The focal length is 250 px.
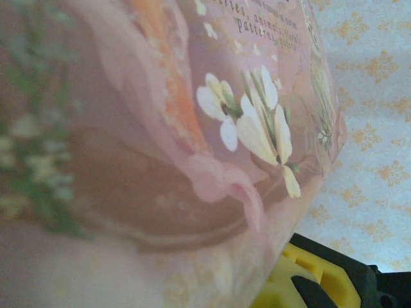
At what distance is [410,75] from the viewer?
1.543ft

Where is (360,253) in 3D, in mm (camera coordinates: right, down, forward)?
(384, 239, 607)

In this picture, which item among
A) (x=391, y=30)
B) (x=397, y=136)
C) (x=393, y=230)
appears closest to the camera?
(x=391, y=30)

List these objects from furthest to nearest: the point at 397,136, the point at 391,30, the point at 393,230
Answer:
the point at 393,230, the point at 397,136, the point at 391,30

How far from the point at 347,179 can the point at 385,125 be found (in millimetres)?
143

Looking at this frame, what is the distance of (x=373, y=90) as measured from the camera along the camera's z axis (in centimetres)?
50.7

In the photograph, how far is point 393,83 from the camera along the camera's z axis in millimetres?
486

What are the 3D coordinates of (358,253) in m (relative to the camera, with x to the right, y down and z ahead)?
(0.379, 0.240, 0.609)

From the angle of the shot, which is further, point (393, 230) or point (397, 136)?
point (393, 230)

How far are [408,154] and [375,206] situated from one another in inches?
5.23

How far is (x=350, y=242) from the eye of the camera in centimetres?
61.3

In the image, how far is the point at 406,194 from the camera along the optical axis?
523 mm

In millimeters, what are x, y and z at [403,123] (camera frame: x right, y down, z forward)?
(397, -62, 495)

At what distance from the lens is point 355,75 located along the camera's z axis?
0.517m

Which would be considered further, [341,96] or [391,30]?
[341,96]

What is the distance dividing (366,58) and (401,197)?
11.82 inches

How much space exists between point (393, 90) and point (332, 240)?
0.376 metres

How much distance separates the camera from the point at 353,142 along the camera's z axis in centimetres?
55.1

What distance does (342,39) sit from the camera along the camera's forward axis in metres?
0.514

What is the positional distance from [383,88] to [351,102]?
60mm

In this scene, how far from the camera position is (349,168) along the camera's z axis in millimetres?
570

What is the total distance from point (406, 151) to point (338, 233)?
24.5 cm
